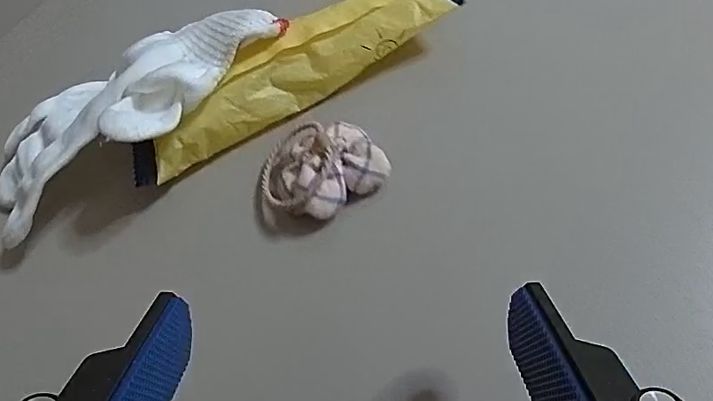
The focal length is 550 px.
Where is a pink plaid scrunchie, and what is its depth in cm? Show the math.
Location: (323, 171)
Opposite edges: (262, 203), (370, 140)
Size in the image = √((370 - 262)² + (203 - 140)²) = 125 px
Physical size ≈ 4.4 cm
Distance from the camera = focal length × physical size / size in the image = 550 × 4.4 / 125 = 19.4 cm
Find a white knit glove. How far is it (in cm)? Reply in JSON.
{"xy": [120, 104], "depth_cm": 18.7}
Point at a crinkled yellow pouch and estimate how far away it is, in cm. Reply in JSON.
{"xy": [306, 73], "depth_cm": 21.3}
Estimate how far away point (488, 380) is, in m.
0.14
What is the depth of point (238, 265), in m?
0.18
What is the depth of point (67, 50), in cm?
31.3
